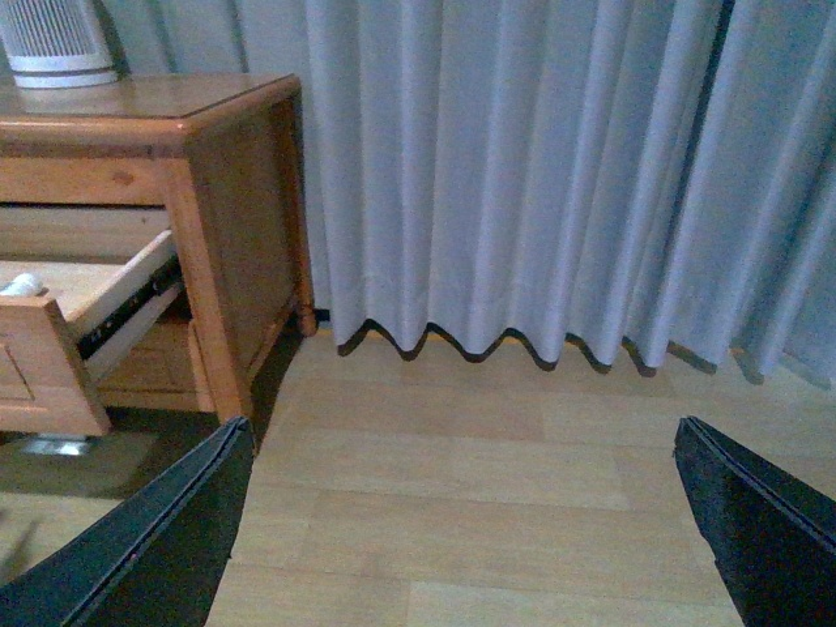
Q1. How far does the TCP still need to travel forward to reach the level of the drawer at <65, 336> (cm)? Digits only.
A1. 26.8

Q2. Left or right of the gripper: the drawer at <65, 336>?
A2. left

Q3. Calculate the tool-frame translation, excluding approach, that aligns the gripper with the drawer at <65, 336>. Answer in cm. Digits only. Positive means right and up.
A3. [-28.6, -14.5]

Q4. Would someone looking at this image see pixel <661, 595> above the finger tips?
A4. no

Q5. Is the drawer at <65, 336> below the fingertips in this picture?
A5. no

